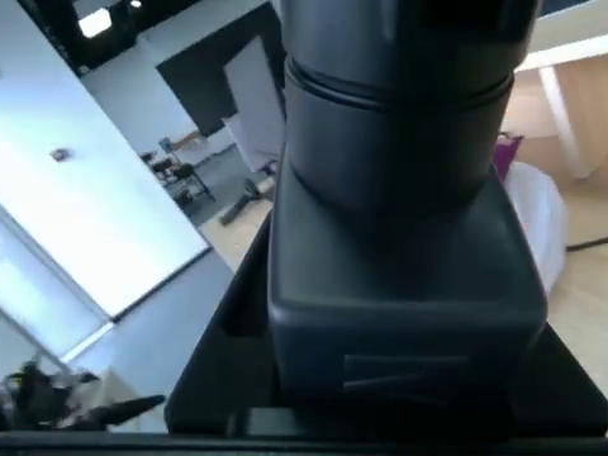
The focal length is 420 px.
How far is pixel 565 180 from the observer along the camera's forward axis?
52.2 cm

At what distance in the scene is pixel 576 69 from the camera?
46.1 centimetres

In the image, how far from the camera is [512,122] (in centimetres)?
68.7

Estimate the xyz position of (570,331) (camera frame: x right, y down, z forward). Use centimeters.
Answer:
(23.1, 9.0, 34.3)

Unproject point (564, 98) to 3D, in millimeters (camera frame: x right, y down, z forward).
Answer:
(305, -152, 463)

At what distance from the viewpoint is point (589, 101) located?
0.479 m

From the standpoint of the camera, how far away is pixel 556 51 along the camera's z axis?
423 mm

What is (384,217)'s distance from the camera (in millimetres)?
67

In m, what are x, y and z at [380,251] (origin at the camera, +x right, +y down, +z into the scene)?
(0.012, 0.004, 0.064)

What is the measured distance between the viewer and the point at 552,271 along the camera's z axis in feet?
1.188

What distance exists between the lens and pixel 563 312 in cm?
36.3

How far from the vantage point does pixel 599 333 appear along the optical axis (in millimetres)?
326
